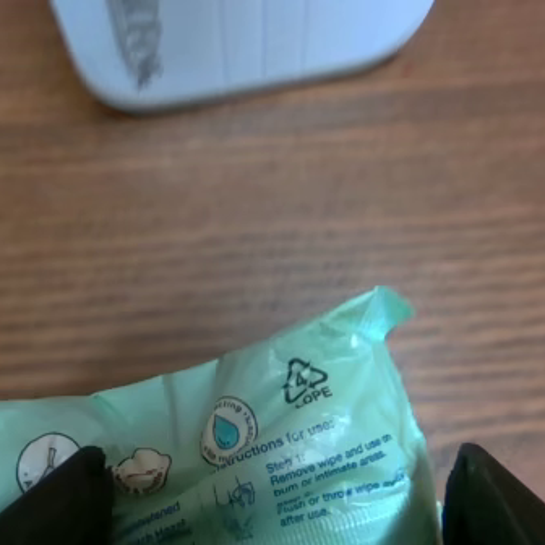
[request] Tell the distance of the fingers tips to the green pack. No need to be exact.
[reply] Distance is 1 centimeter.
